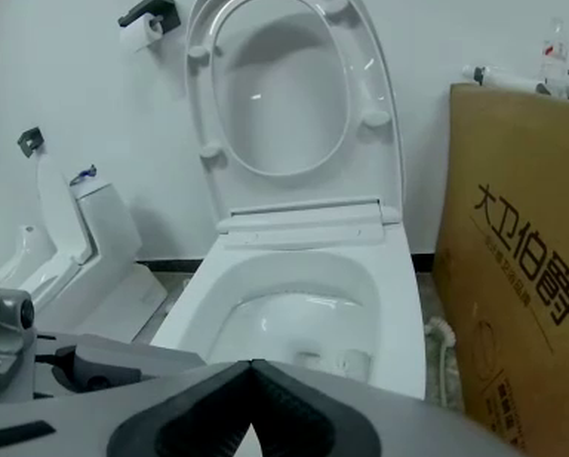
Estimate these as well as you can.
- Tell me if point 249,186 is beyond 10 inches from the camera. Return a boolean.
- true
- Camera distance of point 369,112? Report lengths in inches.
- approx. 13.4 inches
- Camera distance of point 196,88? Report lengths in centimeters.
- approx. 38.5 centimeters
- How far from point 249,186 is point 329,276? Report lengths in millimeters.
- approx. 235 millimeters
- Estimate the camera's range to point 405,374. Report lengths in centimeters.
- approx. 18.2 centimeters
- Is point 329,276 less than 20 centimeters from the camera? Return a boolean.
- false
